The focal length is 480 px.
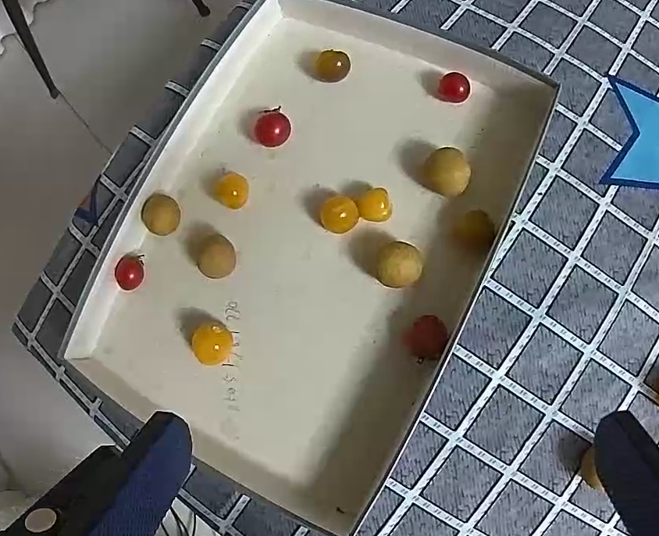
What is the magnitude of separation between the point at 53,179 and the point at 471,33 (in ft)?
3.42

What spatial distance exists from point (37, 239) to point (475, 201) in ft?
3.46

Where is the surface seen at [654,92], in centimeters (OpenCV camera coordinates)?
(22.9, -13.0, 27.1)

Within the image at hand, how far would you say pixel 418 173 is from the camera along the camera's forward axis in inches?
11.19

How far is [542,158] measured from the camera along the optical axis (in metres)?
0.28

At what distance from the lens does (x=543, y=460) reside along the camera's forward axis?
242 mm

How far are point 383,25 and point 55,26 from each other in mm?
1324

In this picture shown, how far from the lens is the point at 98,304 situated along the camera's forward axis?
28.8 cm

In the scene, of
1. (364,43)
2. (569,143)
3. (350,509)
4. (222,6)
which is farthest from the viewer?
(222,6)

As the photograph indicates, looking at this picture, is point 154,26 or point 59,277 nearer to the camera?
point 59,277

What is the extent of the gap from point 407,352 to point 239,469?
0.12 metres

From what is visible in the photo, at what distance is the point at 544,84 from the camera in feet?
0.84

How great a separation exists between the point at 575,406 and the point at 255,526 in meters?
0.20

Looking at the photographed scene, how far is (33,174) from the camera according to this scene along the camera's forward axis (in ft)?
3.36

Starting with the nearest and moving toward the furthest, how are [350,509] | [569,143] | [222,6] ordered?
[350,509], [569,143], [222,6]

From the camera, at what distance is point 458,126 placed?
0.941 feet

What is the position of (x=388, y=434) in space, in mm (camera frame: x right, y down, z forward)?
(32, 94, 258)

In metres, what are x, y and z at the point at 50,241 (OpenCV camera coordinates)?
(-0.649, -0.062, 0.977)

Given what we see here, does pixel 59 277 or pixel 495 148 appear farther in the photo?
pixel 59 277

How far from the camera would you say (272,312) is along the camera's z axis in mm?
281

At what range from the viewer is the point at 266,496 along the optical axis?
23.8 cm

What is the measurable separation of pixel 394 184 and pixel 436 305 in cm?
7.7
